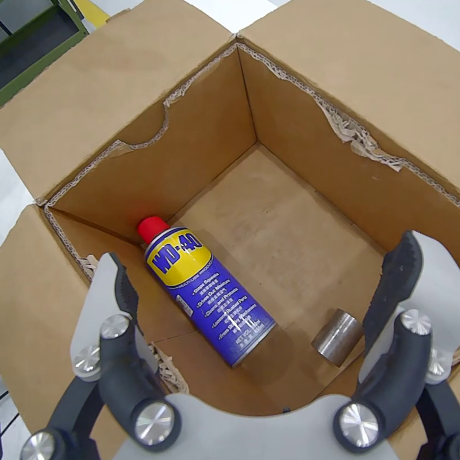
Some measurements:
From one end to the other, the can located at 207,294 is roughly 16.0 cm.
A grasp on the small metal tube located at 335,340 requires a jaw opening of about 3.7 cm.
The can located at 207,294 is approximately 6.1 cm in width.
